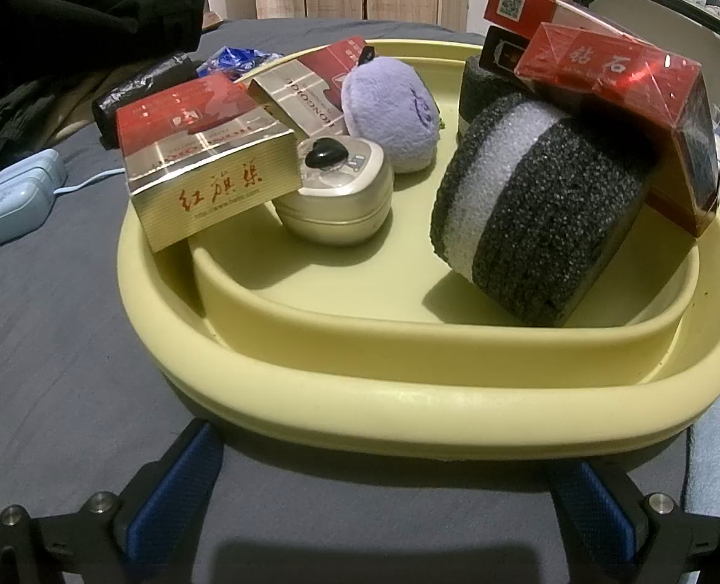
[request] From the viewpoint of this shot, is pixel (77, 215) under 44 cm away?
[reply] yes
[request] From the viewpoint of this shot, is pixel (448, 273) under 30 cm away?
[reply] yes
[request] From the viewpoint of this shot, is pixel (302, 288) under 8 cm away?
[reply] no
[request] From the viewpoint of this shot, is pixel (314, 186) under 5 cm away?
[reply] no
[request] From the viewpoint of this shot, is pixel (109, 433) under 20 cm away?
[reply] yes
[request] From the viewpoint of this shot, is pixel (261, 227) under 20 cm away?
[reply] yes
